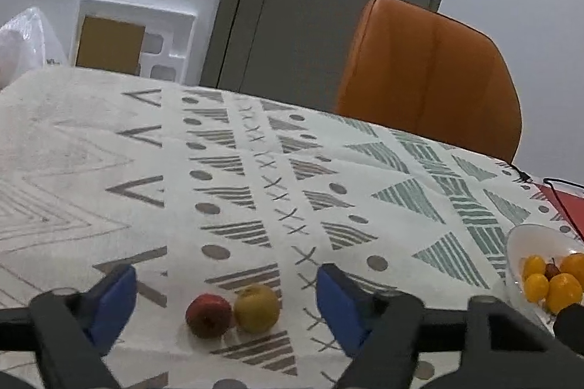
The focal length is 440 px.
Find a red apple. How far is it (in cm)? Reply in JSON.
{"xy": [207, 316], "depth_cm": 21.9}
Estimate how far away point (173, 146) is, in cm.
37.9
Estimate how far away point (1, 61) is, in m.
1.397
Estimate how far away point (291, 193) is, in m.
0.361
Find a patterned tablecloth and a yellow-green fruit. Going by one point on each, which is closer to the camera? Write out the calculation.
Patterned tablecloth: at (44, 187), depth ≈ 29.0 cm
Yellow-green fruit: at (257, 307), depth ≈ 22.8 cm
Depths: 22.8 < 29.0
Closer to the camera: yellow-green fruit
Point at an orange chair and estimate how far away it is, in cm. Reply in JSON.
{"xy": [432, 76], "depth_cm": 80.4}
